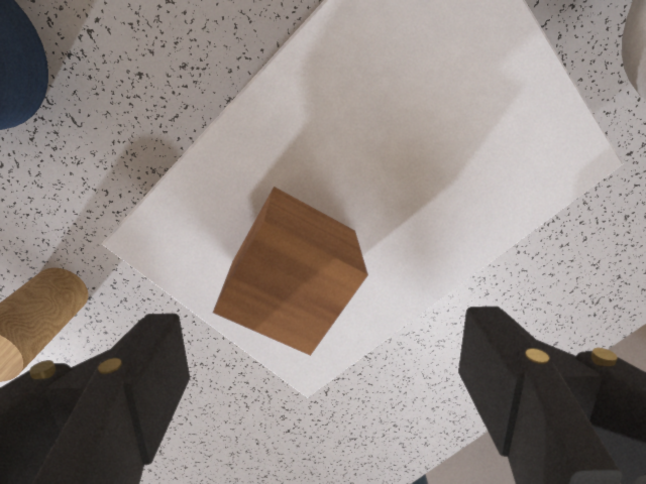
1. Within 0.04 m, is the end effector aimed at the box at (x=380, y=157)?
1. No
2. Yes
1
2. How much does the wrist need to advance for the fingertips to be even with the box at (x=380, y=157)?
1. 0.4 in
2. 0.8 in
2
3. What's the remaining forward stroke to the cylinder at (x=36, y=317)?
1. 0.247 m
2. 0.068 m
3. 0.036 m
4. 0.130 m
3
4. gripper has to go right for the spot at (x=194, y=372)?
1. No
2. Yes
1
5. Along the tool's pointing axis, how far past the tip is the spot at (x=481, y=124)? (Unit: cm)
2.1 cm
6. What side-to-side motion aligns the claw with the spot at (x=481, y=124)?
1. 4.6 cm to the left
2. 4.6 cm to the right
2
